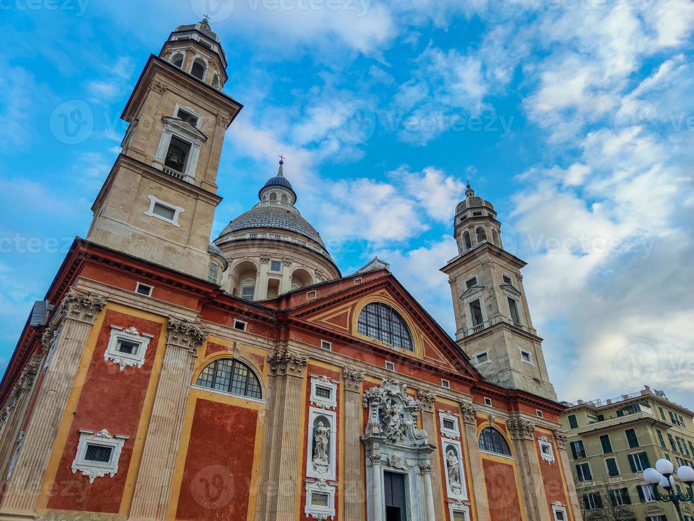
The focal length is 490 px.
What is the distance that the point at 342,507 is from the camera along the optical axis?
67.1 feet

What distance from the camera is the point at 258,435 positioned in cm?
1997

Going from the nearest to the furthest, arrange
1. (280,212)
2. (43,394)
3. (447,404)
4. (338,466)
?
(43,394) → (338,466) → (447,404) → (280,212)

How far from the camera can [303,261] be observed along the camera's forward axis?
36.5 meters

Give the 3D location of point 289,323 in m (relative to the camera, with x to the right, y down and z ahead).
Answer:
(-2.66, 2.92, 22.78)

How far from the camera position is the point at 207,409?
19.1 m

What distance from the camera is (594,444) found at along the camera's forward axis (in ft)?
152

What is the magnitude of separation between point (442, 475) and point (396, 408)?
409 centimetres

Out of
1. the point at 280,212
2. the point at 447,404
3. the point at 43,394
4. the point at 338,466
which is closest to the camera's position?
the point at 43,394

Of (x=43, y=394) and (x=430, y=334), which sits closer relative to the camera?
(x=43, y=394)

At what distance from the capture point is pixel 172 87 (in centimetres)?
2511

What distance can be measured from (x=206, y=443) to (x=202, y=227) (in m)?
9.41

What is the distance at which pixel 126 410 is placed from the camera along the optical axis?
1711cm

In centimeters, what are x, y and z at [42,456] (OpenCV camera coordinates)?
(-922, 593, 1484)

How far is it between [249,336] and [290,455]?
539 cm

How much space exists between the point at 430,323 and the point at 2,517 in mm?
21736

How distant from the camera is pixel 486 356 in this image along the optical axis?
113 feet

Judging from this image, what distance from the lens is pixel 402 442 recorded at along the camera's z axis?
77.5ft

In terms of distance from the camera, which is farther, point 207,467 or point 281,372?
point 281,372

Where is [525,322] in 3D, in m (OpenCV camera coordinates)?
(13.25, 4.58, 36.31)

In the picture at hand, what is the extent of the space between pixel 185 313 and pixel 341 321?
849 centimetres

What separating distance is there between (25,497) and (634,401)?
4947cm

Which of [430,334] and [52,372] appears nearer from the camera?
[52,372]
